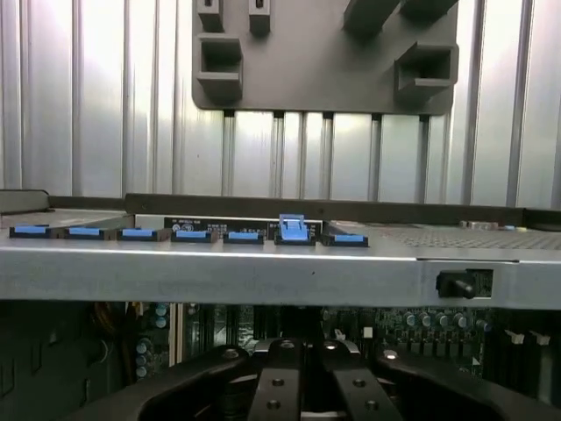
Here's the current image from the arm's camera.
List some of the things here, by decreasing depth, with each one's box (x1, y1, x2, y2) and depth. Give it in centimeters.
1. green circuit board: [185, 306, 493, 376], 27.0 cm
2. green circuit board: [134, 303, 170, 381], 26.0 cm
3. blue expansion slot latch: [280, 214, 309, 241], 14.6 cm
4. blue expansion slot latch: [334, 234, 364, 243], 13.5 cm
5. blue expansion slot latch: [228, 232, 259, 240], 13.2 cm
6. blue expansion slot latch: [175, 231, 209, 239], 13.1 cm
7. blue expansion slot latch: [121, 229, 153, 237], 13.0 cm
8. blue expansion slot latch: [68, 227, 100, 236], 13.0 cm
9. blue expansion slot latch: [14, 225, 47, 234], 12.9 cm

